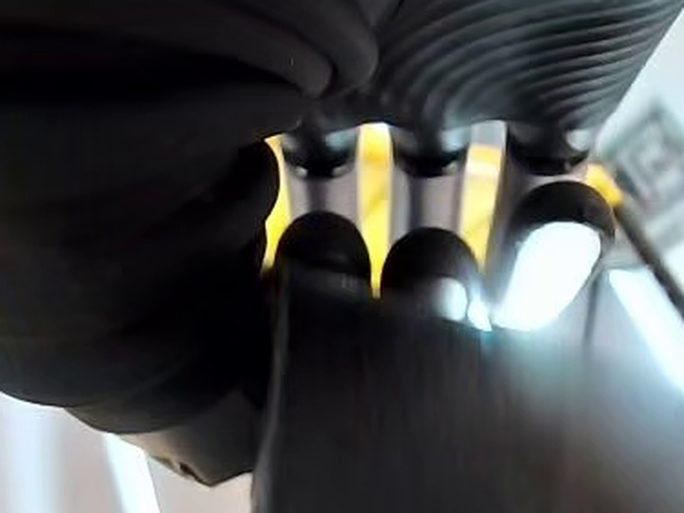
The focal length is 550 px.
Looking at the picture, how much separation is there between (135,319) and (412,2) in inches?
2.08

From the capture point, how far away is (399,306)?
0.089 m

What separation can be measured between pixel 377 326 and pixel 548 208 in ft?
0.177

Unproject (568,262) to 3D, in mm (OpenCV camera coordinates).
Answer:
(50, 2, 122)

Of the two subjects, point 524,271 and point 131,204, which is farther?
point 524,271

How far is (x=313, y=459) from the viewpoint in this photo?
70 mm

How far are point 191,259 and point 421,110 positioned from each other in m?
0.050

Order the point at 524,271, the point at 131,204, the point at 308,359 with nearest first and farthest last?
the point at 131,204, the point at 308,359, the point at 524,271

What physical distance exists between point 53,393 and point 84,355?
0.038ft

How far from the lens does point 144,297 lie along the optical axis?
71 millimetres

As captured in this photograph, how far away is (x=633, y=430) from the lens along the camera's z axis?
0.071 metres

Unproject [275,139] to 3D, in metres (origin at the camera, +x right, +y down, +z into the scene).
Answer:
(-0.014, -0.024, 0.122)

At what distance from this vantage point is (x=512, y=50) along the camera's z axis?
84mm

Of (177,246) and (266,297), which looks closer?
(177,246)

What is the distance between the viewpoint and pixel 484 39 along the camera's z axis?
8.1cm

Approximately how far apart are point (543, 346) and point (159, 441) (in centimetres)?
6.7

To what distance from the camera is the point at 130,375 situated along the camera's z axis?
0.260 feet

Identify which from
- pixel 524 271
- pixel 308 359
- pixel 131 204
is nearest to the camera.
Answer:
pixel 131 204

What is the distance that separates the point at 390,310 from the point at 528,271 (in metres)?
0.052

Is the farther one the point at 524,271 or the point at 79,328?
the point at 524,271

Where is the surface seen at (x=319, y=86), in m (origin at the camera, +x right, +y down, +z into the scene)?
(-0.003, -0.020, 0.070)

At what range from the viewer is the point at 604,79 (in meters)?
0.097

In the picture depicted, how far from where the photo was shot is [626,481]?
6.5cm
